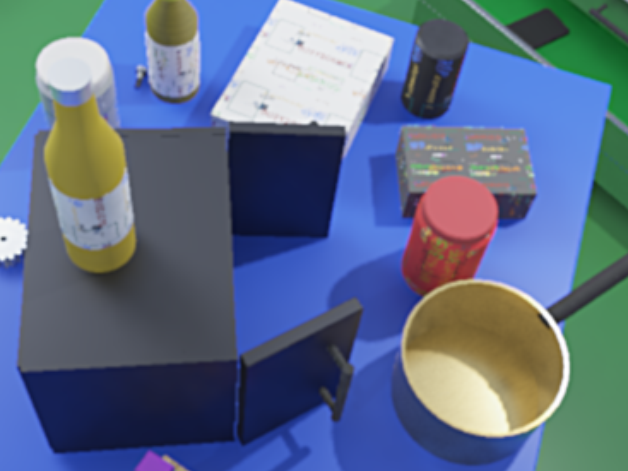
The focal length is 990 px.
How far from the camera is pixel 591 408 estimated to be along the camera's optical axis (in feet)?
5.752

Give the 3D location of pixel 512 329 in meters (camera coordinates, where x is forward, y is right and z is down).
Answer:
(1.082, 0.218, 0.103)

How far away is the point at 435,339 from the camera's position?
1096mm

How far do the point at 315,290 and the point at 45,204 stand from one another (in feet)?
1.089

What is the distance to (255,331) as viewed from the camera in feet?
3.573

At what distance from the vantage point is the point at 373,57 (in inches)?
48.47

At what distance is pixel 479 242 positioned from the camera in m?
1.028

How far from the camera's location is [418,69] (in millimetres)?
1192

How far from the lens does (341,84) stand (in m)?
1.204

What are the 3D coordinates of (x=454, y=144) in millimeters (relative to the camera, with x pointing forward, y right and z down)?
(1174, 167, -108)

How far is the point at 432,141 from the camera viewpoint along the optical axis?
117.4cm

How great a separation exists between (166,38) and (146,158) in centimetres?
24.1

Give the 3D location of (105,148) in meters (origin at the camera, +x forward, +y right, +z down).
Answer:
(0.761, -0.158, -0.066)

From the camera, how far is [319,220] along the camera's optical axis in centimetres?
112.1
